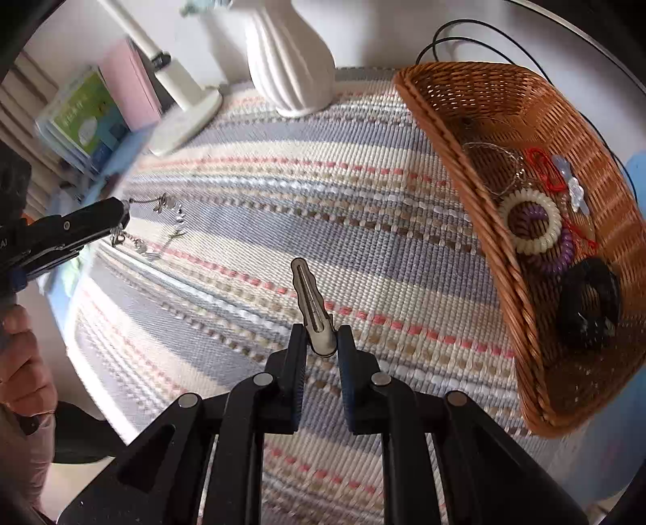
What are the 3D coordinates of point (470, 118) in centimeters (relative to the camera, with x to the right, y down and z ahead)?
(14.8, -15.0, 18.1)

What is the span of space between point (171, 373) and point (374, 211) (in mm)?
241

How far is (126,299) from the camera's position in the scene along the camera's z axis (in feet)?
0.800

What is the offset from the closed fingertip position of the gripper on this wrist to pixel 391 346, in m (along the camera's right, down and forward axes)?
(0.046, 0.016, 0.030)

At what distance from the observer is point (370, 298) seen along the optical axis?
17.4cm

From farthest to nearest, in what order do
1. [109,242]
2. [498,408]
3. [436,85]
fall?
[109,242]
[436,85]
[498,408]

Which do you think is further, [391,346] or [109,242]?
[109,242]

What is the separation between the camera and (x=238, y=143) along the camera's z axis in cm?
27.3

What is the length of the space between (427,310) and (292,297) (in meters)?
0.101

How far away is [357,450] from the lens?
0.140 metres

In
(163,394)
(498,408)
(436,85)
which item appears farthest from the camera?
(163,394)

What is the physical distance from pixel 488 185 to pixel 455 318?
107 millimetres

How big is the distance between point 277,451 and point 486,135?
1.069 feet

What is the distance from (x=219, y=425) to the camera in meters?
0.064

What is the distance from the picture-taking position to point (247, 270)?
0.208m

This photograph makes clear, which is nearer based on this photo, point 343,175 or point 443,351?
point 443,351

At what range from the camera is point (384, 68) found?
255 millimetres

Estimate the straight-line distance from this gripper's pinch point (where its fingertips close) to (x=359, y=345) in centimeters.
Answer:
4.6

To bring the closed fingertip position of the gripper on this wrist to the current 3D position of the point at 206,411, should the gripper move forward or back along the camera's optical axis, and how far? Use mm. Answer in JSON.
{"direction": "back", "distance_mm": 63}

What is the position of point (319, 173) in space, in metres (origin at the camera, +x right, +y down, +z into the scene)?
(-0.002, -0.090, 0.222)

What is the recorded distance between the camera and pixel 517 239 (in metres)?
0.128

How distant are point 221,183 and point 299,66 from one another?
15.6 cm

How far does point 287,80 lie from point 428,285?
0.769ft

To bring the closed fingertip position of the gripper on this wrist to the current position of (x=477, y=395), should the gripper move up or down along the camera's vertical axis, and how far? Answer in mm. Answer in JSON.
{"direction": "down", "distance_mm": 51}

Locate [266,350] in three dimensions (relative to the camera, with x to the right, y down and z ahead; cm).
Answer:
(-4.3, 6.3, 18.2)

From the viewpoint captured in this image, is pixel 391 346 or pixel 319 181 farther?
pixel 319 181

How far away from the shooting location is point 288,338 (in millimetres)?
181
